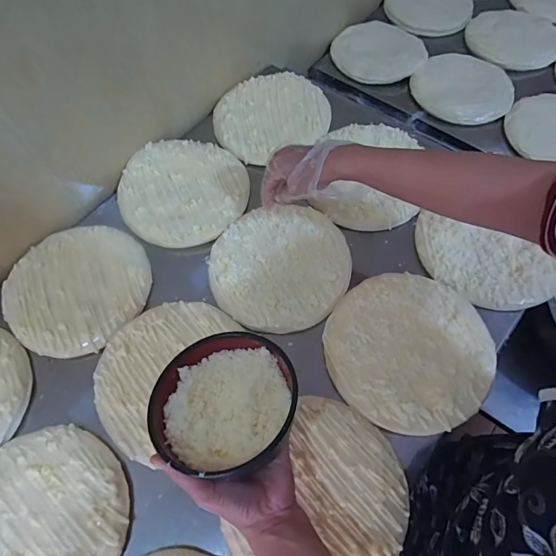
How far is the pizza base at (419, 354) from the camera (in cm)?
49.4
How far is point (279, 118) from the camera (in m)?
0.680
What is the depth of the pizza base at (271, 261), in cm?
55.9
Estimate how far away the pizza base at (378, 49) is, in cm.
87.1
